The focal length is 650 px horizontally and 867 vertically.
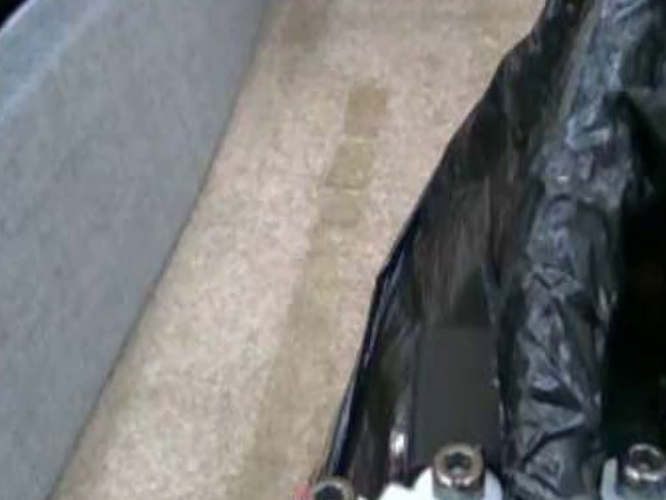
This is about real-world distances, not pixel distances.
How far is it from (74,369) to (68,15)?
18.6cm

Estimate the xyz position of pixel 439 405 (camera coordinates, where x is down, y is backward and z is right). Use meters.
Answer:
(0.020, -0.107, 0.018)

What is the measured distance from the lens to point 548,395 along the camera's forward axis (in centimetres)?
10.1

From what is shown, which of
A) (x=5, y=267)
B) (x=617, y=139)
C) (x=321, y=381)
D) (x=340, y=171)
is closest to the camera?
(x=617, y=139)

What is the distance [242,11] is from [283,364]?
37.4 centimetres

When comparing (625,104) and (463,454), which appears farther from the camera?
(625,104)

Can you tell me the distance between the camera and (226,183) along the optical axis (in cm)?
66.6

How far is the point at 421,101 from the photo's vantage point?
0.712 m

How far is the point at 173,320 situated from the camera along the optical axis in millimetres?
564

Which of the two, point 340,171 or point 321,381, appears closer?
point 321,381

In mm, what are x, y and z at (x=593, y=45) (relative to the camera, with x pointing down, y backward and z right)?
(-30, -121, 50)

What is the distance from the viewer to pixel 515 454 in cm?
9.9

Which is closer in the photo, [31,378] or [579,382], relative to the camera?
[579,382]

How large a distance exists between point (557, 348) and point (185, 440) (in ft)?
1.371

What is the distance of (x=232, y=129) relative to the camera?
72.3cm

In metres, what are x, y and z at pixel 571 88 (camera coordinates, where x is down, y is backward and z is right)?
(-0.023, -0.121, 0.046)

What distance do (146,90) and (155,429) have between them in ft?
0.684

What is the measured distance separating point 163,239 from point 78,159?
0.116 meters

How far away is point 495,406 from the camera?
0.105m

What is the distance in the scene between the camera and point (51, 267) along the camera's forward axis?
46.8 cm

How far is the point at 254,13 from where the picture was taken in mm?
817

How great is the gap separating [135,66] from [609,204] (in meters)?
0.499

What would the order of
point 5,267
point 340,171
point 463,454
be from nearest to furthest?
point 463,454 → point 5,267 → point 340,171
